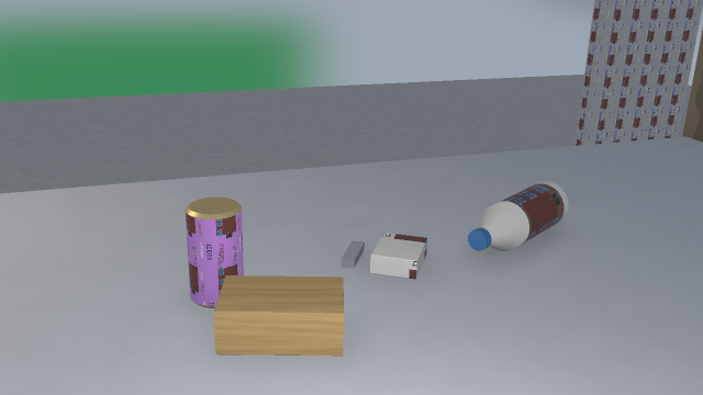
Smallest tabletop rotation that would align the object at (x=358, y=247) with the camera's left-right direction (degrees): 77
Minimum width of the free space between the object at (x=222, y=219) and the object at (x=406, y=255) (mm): 173
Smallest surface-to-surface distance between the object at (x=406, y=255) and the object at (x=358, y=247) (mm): 24
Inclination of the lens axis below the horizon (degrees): 20
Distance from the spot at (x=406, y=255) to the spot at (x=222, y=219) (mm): 264
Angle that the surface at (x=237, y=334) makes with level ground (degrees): 90
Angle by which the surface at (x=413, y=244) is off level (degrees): 0
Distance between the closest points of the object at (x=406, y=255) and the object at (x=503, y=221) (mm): 57
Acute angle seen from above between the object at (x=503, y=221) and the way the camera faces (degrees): 41
